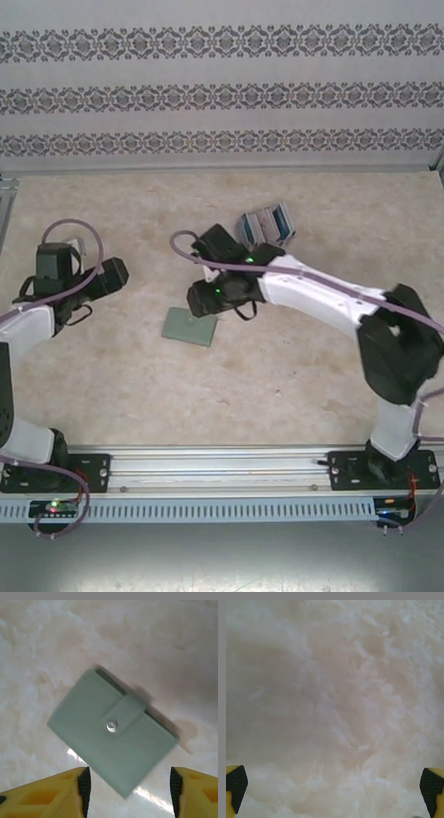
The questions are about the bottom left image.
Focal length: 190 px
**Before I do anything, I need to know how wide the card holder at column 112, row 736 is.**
11.2 cm

